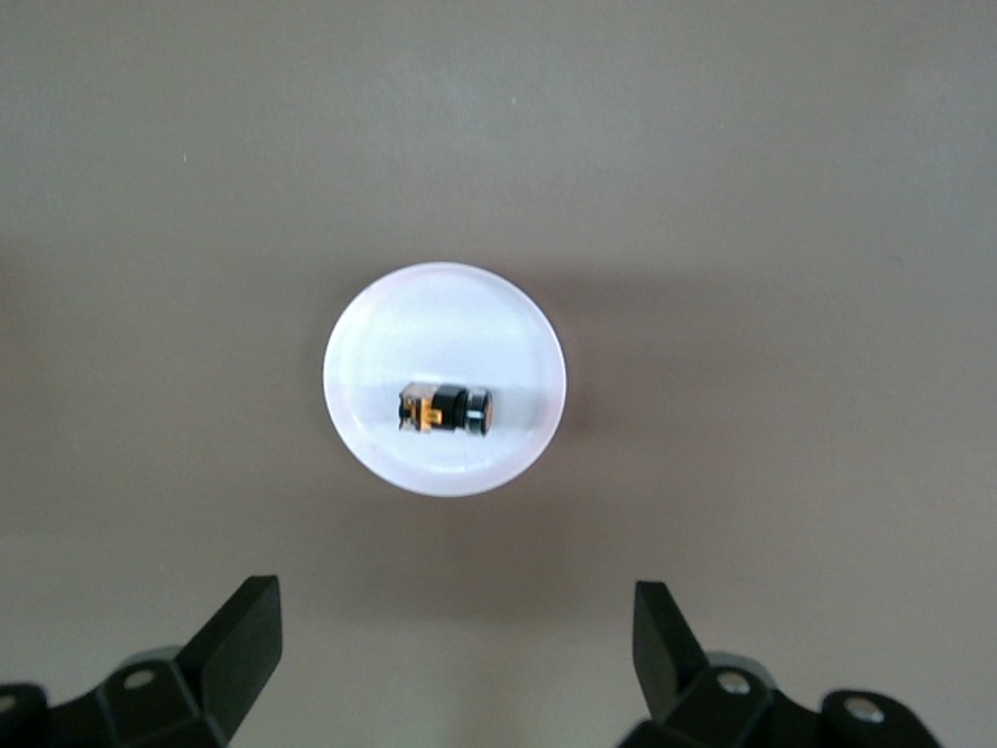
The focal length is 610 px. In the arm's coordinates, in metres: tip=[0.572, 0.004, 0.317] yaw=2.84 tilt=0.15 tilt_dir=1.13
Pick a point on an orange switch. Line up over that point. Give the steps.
Orange switch: at (443, 407)
Where the gripper would land: (491, 346)
Error right in the image: about -0.036 m
Error up in the image: about -0.037 m
Image right, in the arm's axes = (cos(yaw), sin(yaw)) = (cos(2.84), sin(2.84)) = (-0.955, 0.297)
Image up, in the arm's axes = (-sin(yaw), cos(yaw)) = (-0.297, -0.955)
Move = error right * image right + error up * image up = -0.036 * (-0.955, 0.297) + (-0.037) * (-0.297, -0.955) = (0.045, 0.025) m
New position = tip + move = (0.572, 0.004) + (0.045, 0.025) = (0.617, 0.029) m
Distance to move = sqrt(0.045^2 + 0.025^2) = 0.051 m
Lined up already (within 0.02 m)? 0.051 >= 0.02, so no
